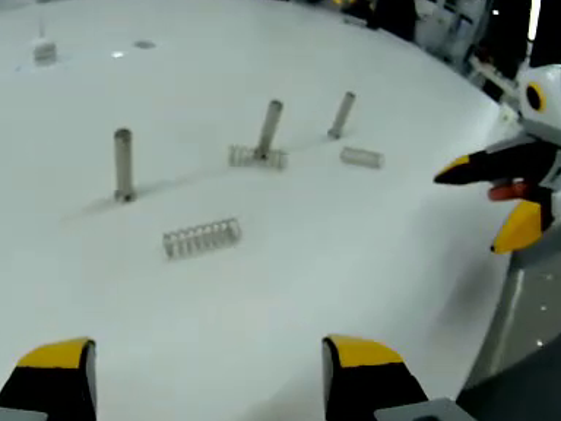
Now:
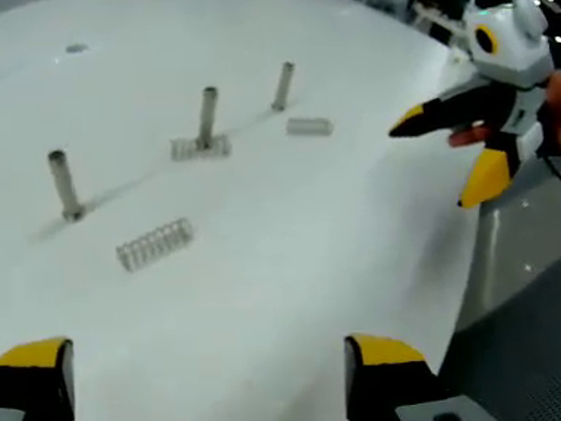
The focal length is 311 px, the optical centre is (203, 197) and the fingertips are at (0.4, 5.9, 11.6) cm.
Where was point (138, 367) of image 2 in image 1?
[166, 364]
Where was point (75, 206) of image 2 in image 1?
[128, 188]
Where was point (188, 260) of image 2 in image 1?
[232, 262]
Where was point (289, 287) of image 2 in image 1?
[324, 303]
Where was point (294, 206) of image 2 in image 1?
[338, 228]
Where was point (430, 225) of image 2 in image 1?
[461, 270]
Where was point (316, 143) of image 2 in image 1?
[366, 175]
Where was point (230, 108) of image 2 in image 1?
[289, 126]
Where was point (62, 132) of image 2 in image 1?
[122, 116]
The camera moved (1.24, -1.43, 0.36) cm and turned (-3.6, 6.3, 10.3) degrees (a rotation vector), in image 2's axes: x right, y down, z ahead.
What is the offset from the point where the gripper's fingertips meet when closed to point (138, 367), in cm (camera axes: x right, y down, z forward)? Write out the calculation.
Match in image 1: (166, 364)
Lens distortion: too large to triangulate
Estimated depth ≈ 15.3 cm
Right of the camera ≈ -3.7 cm
Down from the camera ≈ 9.6 cm
Offset = (right, down, depth) - fingertips = (-3.7, 9.6, 15.3) - (0.4, 5.9, 11.6) = (-4.1, 3.7, 3.7) cm
Would closing now pinch that exact spot? no
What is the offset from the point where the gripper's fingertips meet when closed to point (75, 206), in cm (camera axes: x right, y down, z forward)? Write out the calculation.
Match in image 1: (128, 188)
Lens distortion: small
Corrected for the turn = (128, 188) rotated by (3.6, -6.3, -10.3) degrees = (88, 185)
Shift in y = 185 - 206 = -21 px
Pixels from centre = 185 - 197 = -12 px
Depth = (focal length · move down - pixels from centre · move ahead) / shift = (311 · (-1.43) - (-12) · 0.36) / (-21) = (-444.73 - (-4.32)) / (-21) = -440.41 / (-21) = 21.0 cm
Right of the camera ≈ -9.3 cm
Down from the camera ≈ 0.7 cm
Offset = (right, down, depth) - fingertips = (-9.3, 0.7, 21.0) - (0.4, 5.9, 11.6) = (-9.7, -5.2, 9.4) cm
Would closing now pinch that exact spot? no
